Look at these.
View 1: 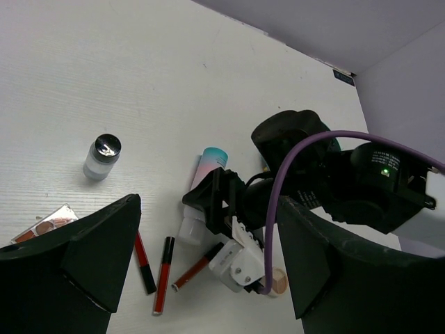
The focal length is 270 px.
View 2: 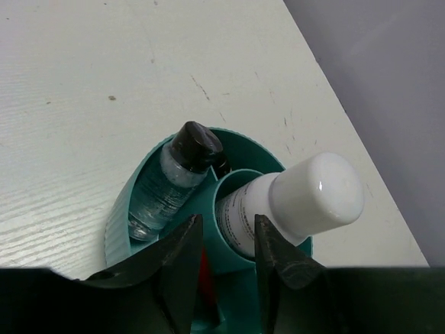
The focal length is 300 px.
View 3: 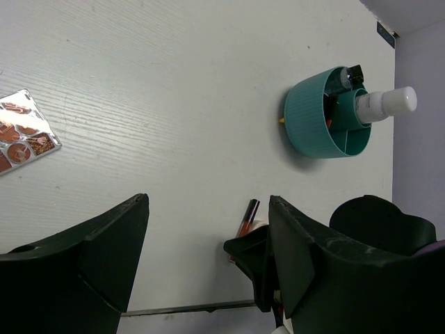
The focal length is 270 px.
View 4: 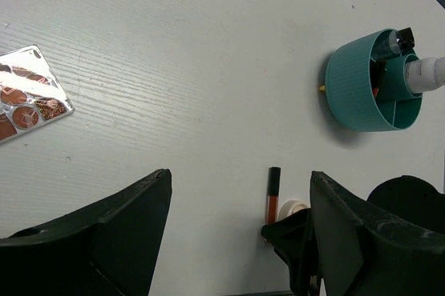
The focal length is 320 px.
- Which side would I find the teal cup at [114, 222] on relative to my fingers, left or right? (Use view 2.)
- left
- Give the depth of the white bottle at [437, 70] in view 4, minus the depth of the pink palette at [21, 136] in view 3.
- 5 inches
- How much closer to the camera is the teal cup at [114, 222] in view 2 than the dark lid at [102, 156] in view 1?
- 5 inches
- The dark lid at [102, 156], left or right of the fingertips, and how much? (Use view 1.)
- left 5 inches
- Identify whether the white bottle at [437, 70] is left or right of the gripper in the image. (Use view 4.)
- right
